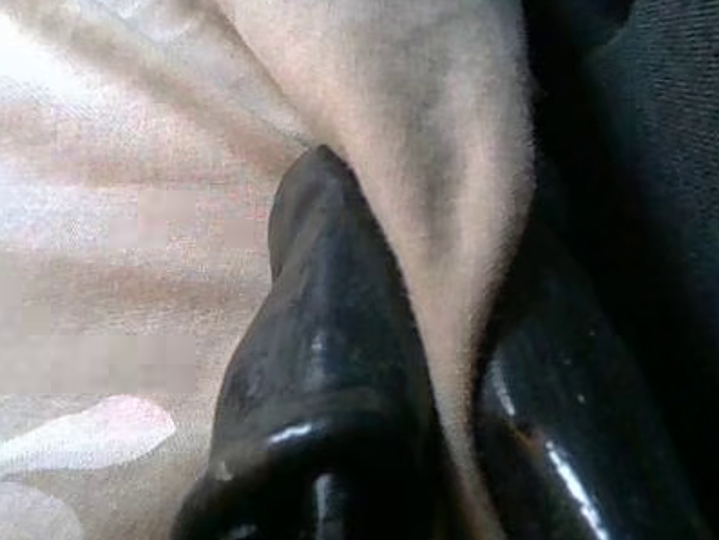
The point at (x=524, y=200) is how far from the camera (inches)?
About 2.6 inches from the camera.
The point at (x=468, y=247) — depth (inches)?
Looks like 2.4 inches.
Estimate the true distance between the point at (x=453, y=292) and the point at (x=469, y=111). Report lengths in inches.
About 0.9 inches.
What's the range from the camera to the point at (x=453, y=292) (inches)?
Depth: 2.4 inches.
